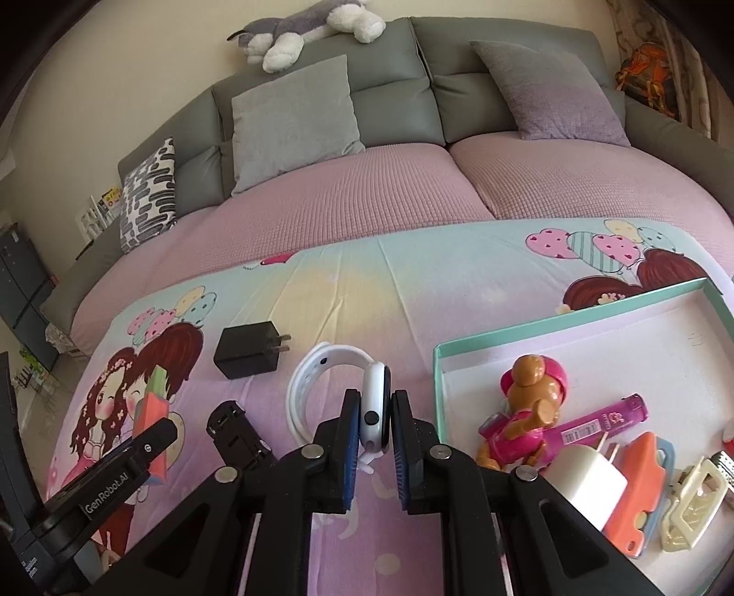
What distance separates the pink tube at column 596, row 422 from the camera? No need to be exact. 5 in
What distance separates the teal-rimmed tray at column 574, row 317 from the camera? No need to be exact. 6 in
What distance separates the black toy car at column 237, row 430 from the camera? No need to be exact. 7 in
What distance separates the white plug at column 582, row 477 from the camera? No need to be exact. 3 in
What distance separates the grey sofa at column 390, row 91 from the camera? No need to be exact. 25 in
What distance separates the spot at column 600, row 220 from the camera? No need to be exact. 10 in
